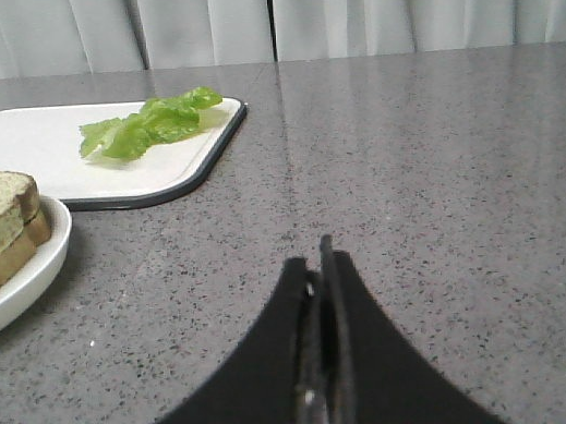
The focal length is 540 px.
[request] If this photo were printed mirror-reversed across a two-page spread, which page would the lettuce be on, left or right?
[reply] Right
[request] If the gripper and the lettuce were listed in the camera's left-to-right order, would the lettuce come first?
[reply] Yes
[request] Would cropping away the left half of this picture keep the plate at <12, 299> in view?
[reply] No
